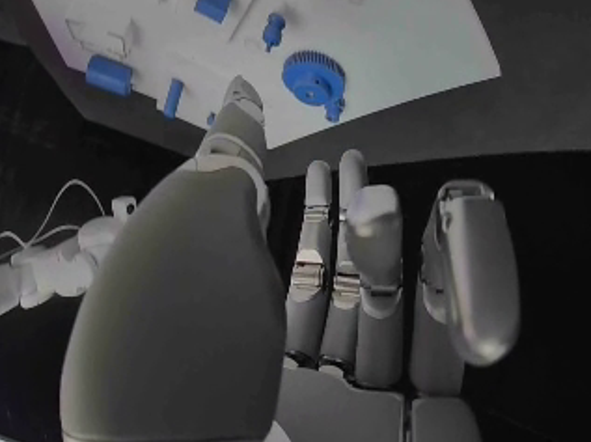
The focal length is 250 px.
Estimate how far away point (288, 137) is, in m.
0.350
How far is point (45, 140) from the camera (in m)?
0.965
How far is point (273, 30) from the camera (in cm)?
14.7
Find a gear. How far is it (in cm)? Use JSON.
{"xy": [310, 75], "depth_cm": 19.9}
